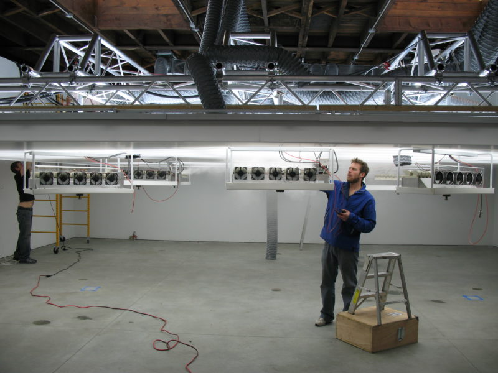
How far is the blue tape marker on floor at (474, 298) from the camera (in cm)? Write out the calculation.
Endpoints: (463, 297), (482, 298)
Physical size ≈ 24.9 cm
Size in pixels = √((482 − 463)² + (298 − 297)²) = 19 px
Focal length ≈ 400 px
Depth = focal length × physical size ÷ size in pixels = 400 × 24.9 ÷ 19 = 524.2 cm
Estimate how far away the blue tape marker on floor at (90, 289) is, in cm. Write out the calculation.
Endpoints: (80, 288), (100, 288)
Physical size ≈ 27.0 cm
Size in pixels = 100 − 80 = 20 px
Depth = focal length × physical size ÷ size in pixels = 400 × 27.0 ÷ 20 = 540.0 cm
